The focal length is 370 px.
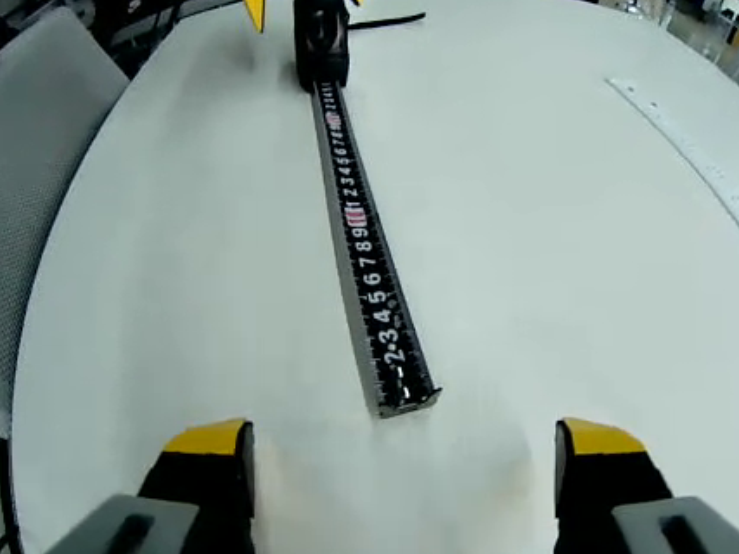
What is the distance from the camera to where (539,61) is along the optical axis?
1.084 feet

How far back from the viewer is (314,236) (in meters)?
0.203

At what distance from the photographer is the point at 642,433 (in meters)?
0.132

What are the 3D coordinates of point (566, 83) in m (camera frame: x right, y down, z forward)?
(0.202, -0.201, 0.303)

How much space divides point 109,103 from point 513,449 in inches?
20.02

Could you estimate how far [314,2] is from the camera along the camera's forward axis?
23.3 cm

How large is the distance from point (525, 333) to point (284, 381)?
117 mm

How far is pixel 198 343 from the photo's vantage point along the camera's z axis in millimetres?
170

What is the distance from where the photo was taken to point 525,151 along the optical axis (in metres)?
0.239

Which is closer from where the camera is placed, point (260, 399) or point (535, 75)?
point (260, 399)

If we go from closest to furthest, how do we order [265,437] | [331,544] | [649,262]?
[331,544]
[265,437]
[649,262]

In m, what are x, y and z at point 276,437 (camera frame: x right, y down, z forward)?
(-0.042, 0.070, 0.146)

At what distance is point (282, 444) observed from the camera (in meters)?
0.145

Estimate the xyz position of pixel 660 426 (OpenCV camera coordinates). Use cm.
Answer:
(14.5, 8.1, 13.2)

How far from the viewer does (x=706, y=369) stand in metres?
0.143

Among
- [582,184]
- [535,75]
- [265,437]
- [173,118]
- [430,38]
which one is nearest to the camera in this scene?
[265,437]

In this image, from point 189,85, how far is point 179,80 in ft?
0.097

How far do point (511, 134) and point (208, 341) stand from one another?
0.250 m

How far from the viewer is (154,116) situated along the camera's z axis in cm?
28.9

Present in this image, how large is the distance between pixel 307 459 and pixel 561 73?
42.1 cm

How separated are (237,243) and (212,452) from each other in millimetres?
138

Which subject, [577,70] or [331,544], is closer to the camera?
[331,544]

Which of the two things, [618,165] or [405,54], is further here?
[405,54]
